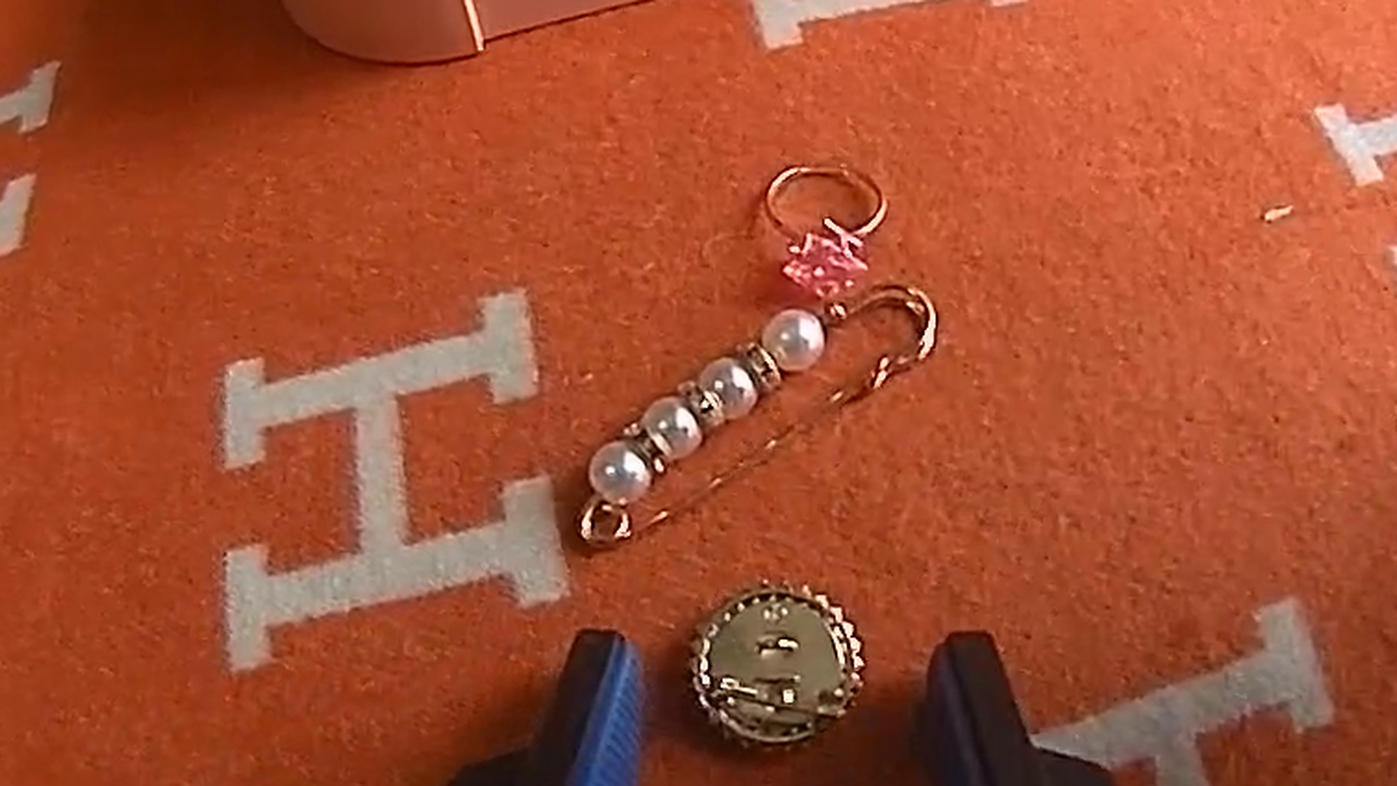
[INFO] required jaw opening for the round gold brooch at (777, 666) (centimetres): 2.0
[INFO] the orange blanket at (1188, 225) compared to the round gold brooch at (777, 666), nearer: round gold brooch
